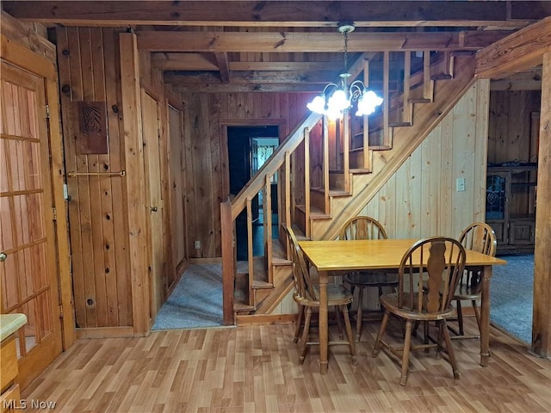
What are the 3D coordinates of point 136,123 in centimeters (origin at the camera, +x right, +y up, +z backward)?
(-112, 67, -289)

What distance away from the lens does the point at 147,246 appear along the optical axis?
10.3 feet

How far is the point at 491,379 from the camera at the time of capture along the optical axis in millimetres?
2312

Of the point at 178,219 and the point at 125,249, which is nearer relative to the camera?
the point at 125,249

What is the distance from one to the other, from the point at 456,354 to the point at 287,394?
1337 millimetres

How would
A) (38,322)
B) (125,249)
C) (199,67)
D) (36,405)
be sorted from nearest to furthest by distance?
(36,405) → (38,322) → (125,249) → (199,67)

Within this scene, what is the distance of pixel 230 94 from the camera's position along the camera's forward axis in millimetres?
5148

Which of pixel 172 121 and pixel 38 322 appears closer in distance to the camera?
pixel 38 322

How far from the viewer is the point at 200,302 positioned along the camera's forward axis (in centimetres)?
379

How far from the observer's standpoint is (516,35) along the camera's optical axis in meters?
2.70

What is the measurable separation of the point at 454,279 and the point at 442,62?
6.93 ft

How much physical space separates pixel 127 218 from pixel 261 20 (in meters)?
1.83

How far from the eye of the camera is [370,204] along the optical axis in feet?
10.6

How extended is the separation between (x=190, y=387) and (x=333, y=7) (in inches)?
105

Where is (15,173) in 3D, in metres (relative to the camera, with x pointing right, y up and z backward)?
(-1.68, 0.21, -2.32)

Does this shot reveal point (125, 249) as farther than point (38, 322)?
Yes

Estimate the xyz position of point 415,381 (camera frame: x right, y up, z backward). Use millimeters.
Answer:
(895, -1121, -2299)

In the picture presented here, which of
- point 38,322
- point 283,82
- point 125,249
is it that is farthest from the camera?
point 283,82

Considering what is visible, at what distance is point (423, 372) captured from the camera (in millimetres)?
2396

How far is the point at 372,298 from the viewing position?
3.37m

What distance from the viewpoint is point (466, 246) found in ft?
10.8

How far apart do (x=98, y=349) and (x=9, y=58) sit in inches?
83.9

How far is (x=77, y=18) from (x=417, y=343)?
340cm
